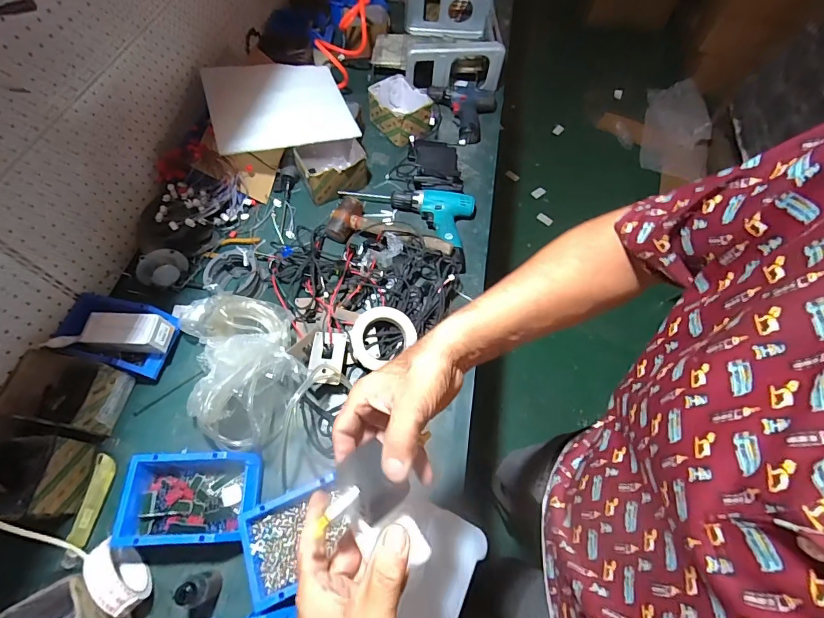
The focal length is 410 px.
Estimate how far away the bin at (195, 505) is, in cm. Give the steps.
Opposite edges: (120, 499), (260, 495)
True span: about 20.8 cm
Span in the image = sqrt((260 - 120)^2 + (499 - 495)^2) = 140 px
Distance from the camera = focal length * true span / span in the image = 410 * 20.8 / 140 = 60.9 cm
